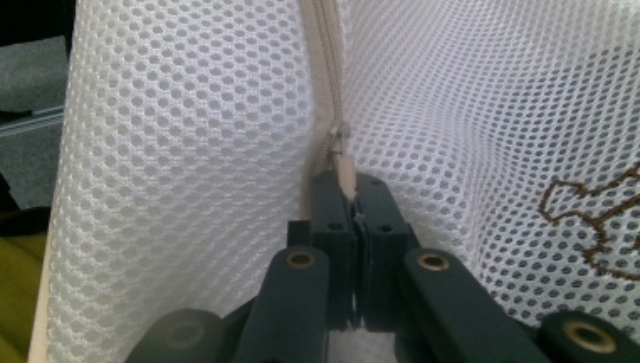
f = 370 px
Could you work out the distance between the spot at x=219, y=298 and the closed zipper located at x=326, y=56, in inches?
2.8 inches.
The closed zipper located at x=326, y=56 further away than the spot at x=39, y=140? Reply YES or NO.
NO.
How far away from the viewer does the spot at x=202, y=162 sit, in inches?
3.5 inches.
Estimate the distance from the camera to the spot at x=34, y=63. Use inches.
54.9 inches.
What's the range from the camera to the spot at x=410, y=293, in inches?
2.5 inches.
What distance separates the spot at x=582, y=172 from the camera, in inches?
5.1 inches.
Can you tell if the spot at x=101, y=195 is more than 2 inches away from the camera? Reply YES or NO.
YES.
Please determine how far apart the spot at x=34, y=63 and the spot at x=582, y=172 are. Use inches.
71.4 inches.
